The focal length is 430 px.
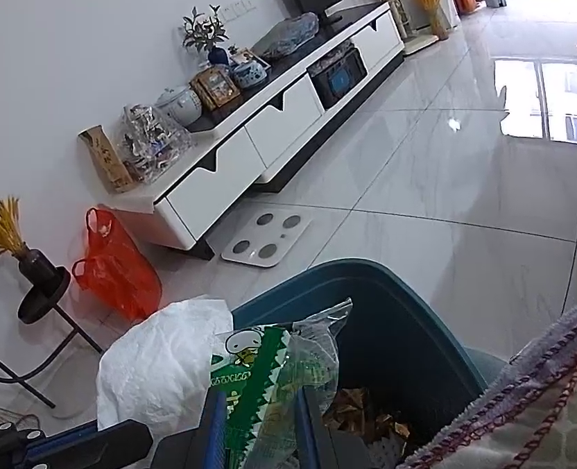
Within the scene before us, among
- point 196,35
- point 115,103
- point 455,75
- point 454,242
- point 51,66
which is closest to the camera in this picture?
point 454,242

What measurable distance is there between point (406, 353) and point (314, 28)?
2.226 metres

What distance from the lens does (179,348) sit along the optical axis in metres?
0.172

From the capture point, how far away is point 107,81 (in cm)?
154.8

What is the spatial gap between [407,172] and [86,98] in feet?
4.180

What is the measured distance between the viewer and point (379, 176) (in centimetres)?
162.9

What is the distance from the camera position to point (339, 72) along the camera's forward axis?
2.024m

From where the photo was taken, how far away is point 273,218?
1.663 m

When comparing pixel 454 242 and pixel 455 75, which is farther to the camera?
pixel 455 75

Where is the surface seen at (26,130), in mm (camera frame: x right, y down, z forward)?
(-943, -417, 1325)

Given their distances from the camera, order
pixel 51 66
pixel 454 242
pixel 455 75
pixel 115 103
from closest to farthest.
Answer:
pixel 454 242 → pixel 51 66 → pixel 115 103 → pixel 455 75

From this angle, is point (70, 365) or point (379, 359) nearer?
point (379, 359)

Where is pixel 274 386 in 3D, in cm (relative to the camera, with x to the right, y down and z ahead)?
(-0.4, 4.9, 13.3)

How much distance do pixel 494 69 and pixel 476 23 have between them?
1026 millimetres

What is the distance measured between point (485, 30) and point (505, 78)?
927mm

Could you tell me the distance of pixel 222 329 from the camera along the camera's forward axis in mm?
192

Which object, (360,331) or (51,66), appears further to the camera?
(51,66)

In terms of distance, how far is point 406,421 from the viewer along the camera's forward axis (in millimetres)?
313

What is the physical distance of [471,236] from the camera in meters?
1.194

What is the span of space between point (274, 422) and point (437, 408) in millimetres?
158

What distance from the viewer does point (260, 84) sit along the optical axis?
1.773 metres

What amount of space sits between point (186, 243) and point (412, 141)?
1.018m

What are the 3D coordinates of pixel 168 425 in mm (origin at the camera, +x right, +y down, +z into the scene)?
(-47, 75, 153)
